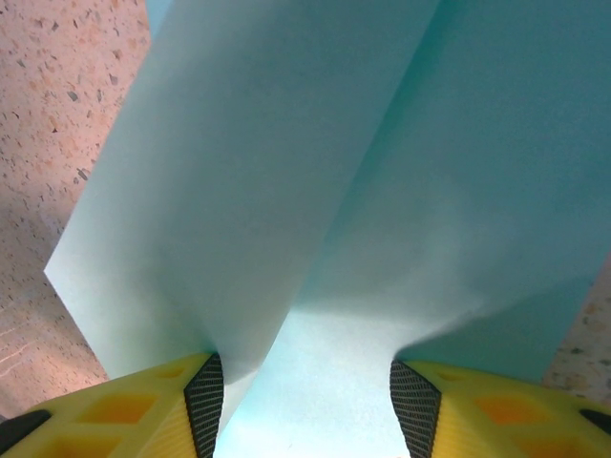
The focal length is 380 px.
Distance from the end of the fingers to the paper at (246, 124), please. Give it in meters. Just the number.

0.061

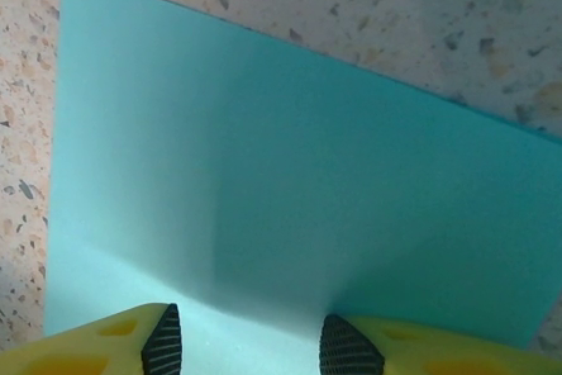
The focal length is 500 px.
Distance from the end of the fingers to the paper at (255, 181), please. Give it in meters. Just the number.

0.028

